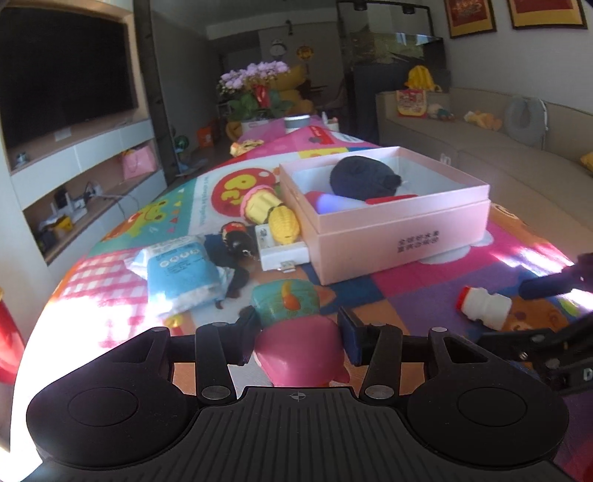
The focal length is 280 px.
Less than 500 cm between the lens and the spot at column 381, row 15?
Yes.
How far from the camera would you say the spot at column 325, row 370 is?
About 11.3 cm.
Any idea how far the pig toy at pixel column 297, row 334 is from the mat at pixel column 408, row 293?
Estimated: 14.1 cm.
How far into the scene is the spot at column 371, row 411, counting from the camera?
5.3 cm, roughly.
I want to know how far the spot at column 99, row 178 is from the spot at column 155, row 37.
About 172.4 cm.
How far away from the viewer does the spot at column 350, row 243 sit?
Around 22.9 cm.
